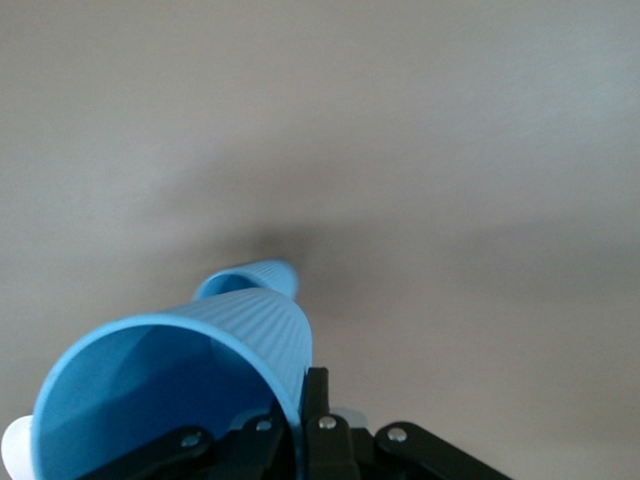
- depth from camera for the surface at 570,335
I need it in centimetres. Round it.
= 41
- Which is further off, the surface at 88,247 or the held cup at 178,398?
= surface at 88,247
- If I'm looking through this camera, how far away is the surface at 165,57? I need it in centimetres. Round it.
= 45
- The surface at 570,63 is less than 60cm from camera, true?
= Yes.
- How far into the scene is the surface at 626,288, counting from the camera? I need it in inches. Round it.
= 15
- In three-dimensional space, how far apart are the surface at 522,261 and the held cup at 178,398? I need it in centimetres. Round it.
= 35
